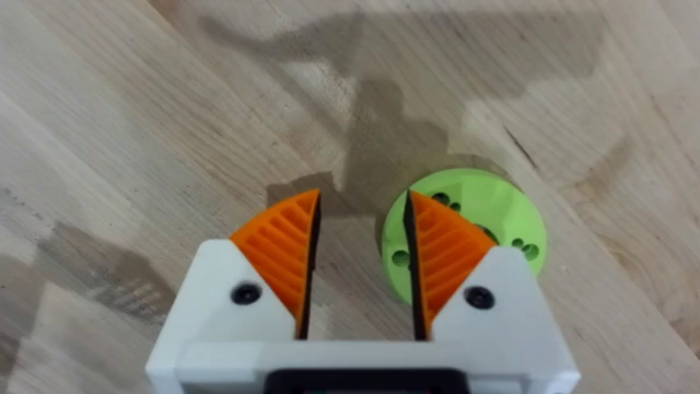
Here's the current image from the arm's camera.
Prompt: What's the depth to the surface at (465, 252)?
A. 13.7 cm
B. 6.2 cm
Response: A.

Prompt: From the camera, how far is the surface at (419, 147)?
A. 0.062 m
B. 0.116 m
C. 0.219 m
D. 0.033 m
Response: C.

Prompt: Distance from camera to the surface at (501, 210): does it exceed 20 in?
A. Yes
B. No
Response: B.

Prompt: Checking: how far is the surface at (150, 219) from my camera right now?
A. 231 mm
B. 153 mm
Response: A.

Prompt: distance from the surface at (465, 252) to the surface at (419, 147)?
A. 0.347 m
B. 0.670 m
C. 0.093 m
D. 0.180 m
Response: C.

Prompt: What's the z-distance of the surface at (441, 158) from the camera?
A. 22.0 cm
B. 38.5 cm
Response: A.

